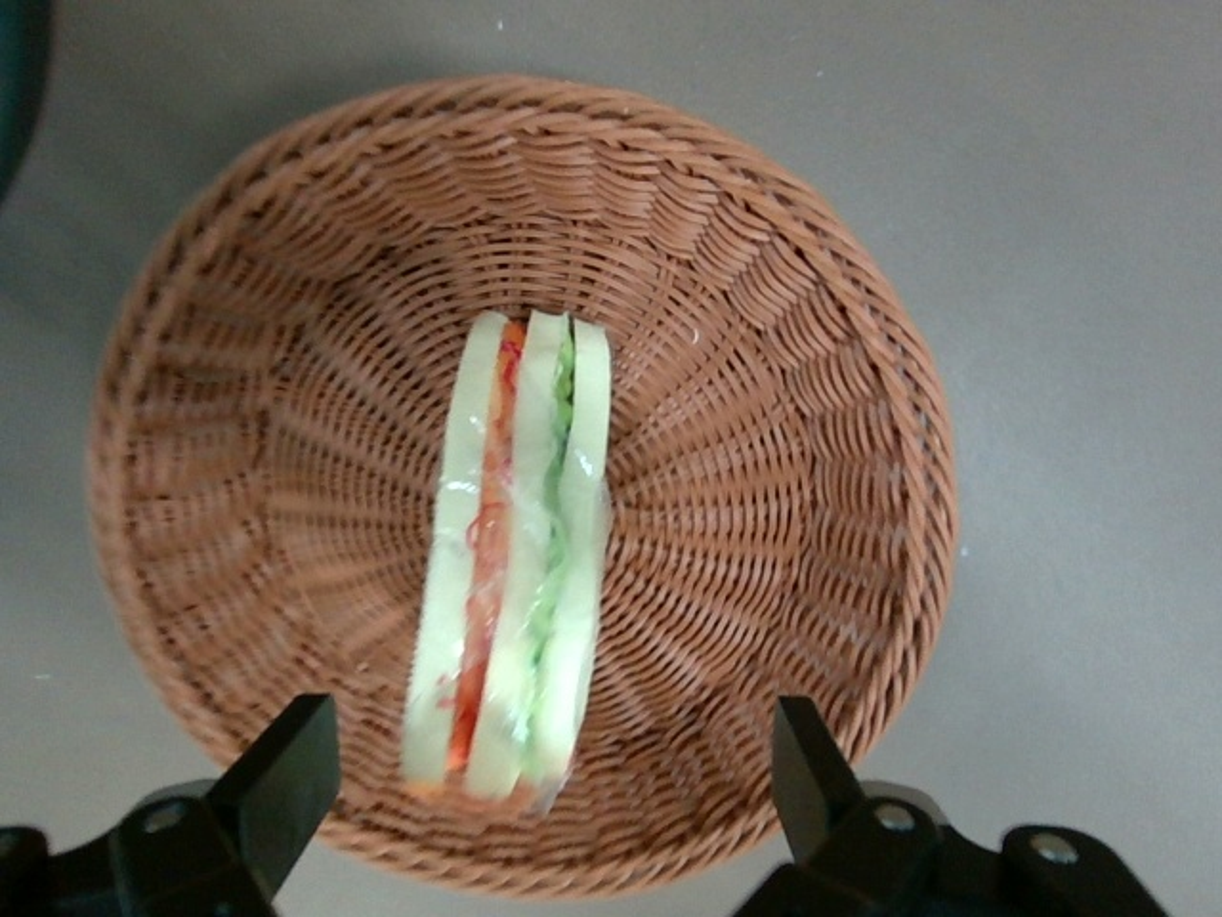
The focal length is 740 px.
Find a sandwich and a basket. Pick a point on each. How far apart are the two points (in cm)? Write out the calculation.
Sandwich: at (512, 574), depth ≈ 23.9 cm
Basket: at (802, 344), depth ≈ 25.4 cm
Offset in the image plane ≈ 12.4 cm
Depth offset = 25.4 − 23.9 = 1.5 cm
Straight-line distance = √(offset in the image plane² + depth offset²) = √(12.4² + 1.5²) = 12.5 cm
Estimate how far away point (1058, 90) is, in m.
0.256
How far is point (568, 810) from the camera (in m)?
0.303
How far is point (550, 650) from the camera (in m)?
0.241
